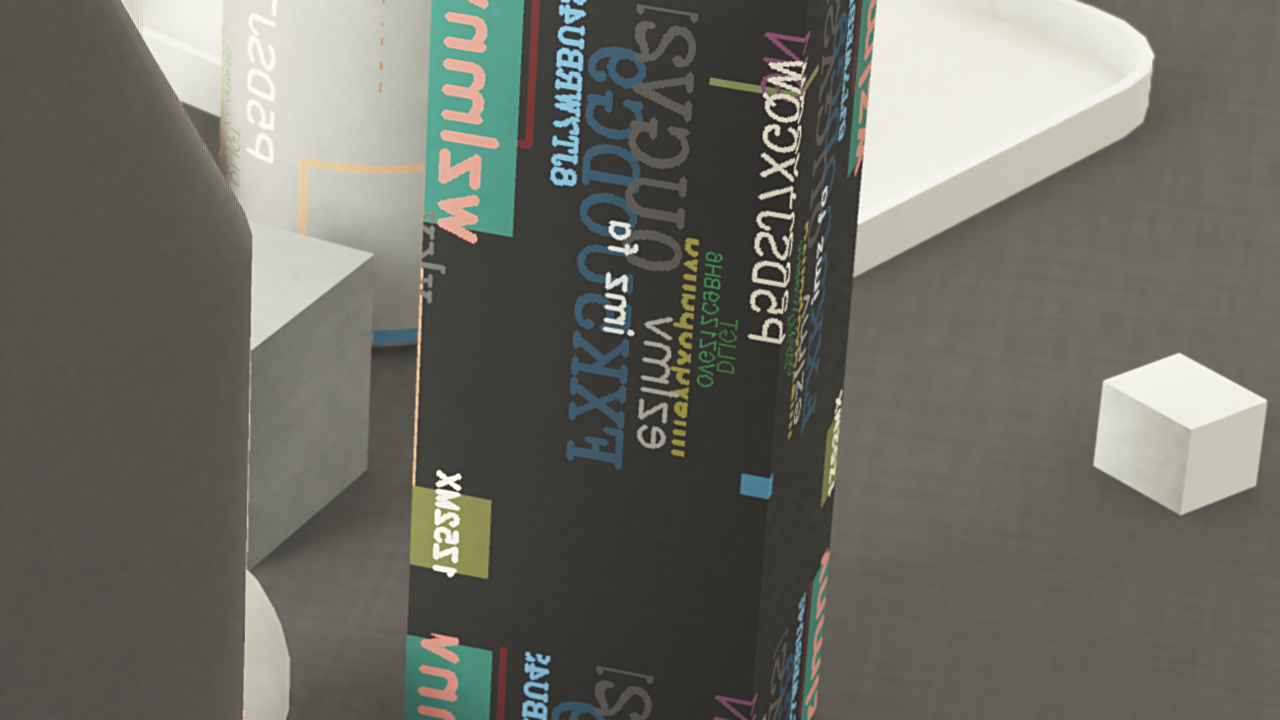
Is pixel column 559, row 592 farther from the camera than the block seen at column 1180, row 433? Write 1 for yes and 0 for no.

0

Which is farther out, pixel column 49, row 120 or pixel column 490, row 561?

pixel column 490, row 561

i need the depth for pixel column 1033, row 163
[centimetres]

about 123.1 centimeters

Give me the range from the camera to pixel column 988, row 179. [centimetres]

about 121.5 centimeters

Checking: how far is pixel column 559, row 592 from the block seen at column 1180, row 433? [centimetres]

about 21.1 centimeters

